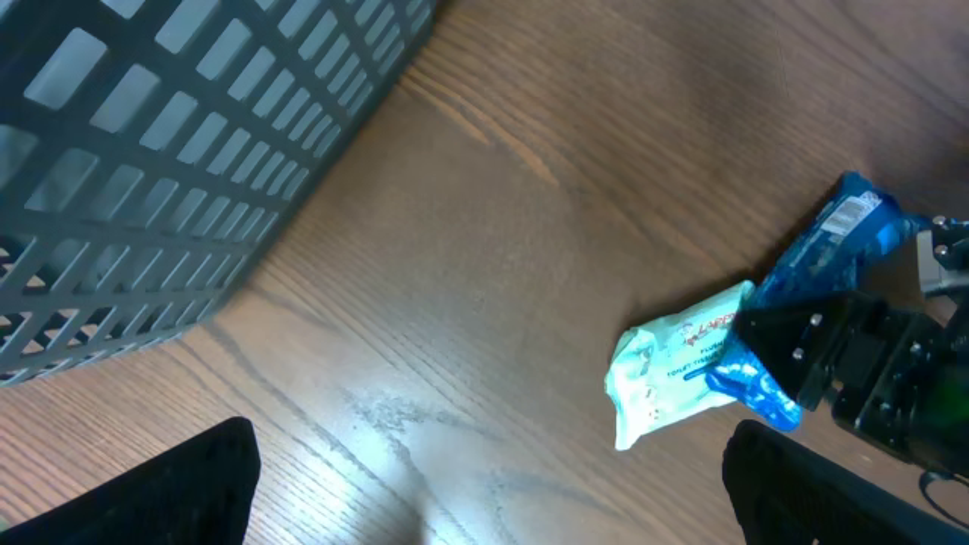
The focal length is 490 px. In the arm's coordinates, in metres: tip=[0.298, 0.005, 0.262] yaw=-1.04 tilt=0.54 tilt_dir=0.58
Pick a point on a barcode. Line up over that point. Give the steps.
Barcode: pixel (853, 211)
Going straight down, the gripper lands at: (496, 350)
Gap right in the image ≈ 0.241 m
Gap up in the image ≈ 0.098 m
Image right, in the arm's axes = (cos(yaw), sin(yaw)) = (cos(-1.04), sin(-1.04)) = (0.506, -0.862)
Image up, in the arm's axes = (-sin(yaw), cos(yaw)) = (0.862, 0.506)
Move = gap right × image right + gap up × image up = 0.241 × (0.506, -0.862) + 0.098 × (0.862, 0.506) = (0.206, -0.158) m
Goal = tip + move = (0.298, 0.005) + (0.206, -0.158) = (0.504, -0.153) m
Distance to move = √(0.206² + (-0.158)²) = 0.260 m
Already lined up (within 0.02 m)? 0.260 ≥ 0.02, so no
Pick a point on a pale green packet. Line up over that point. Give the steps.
Pale green packet: pixel (657, 388)
Going straight down, the gripper lands at: (496, 350)
Gap right in the image ≈ 0.108 m
Gap up in the image ≈ -0.022 m
Image right, in the arm's axes = (cos(yaw), sin(yaw)) = (cos(-1.04), sin(-1.04)) = (0.506, -0.862)
Image up, in the arm's axes = (-sin(yaw), cos(yaw)) = (0.862, 0.506)
Move = gap right × image right + gap up × image up = 0.108 × (0.506, -0.862) + (-0.022) × (0.862, 0.506) = (0.036, -0.104) m
Goal = tip + move = (0.298, 0.005) + (0.036, -0.104) = (0.334, -0.099) m
Distance to move = √(0.036² + (-0.104)²) = 0.110 m
Already lined up (within 0.02 m)? 0.110 ≥ 0.02, so no
